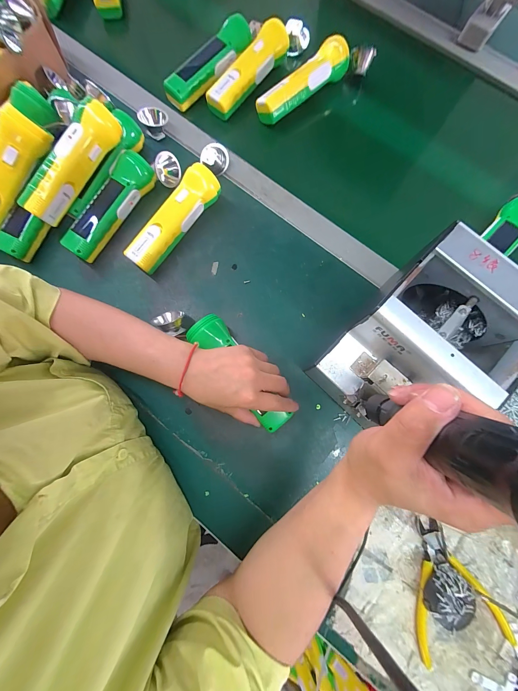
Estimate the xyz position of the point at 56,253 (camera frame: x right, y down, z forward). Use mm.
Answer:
(-291, -132, 376)

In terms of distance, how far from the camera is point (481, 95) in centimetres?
52.6

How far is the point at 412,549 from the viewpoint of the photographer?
0.32 meters

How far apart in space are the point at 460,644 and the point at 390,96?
941 millimetres

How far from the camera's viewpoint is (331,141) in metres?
0.56

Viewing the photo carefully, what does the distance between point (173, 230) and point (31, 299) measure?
184 mm

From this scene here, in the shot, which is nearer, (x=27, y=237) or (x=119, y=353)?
(x=119, y=353)

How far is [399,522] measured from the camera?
32.3cm

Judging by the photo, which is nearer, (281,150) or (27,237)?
(27,237)

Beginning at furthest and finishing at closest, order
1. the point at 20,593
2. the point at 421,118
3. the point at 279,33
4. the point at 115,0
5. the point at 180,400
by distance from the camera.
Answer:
the point at 421,118, the point at 115,0, the point at 279,33, the point at 180,400, the point at 20,593

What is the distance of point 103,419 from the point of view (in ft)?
0.84

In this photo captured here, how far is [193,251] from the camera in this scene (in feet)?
1.28

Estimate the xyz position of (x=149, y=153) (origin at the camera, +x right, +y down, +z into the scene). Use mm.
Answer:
(-178, -313, 427)

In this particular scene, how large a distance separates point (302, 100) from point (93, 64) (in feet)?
1.22

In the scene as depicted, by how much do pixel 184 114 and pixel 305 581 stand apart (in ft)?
2.11

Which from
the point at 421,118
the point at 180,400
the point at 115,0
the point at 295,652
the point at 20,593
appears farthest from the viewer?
the point at 421,118

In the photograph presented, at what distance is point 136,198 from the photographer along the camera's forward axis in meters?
0.38

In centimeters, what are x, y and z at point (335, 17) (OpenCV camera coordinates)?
(15.7, -67.0, 53.4)

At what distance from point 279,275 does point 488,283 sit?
232mm

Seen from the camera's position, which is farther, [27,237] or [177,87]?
[177,87]

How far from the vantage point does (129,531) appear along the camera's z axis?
0.22 m

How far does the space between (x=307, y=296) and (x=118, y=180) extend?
314 millimetres

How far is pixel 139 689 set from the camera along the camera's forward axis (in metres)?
0.17
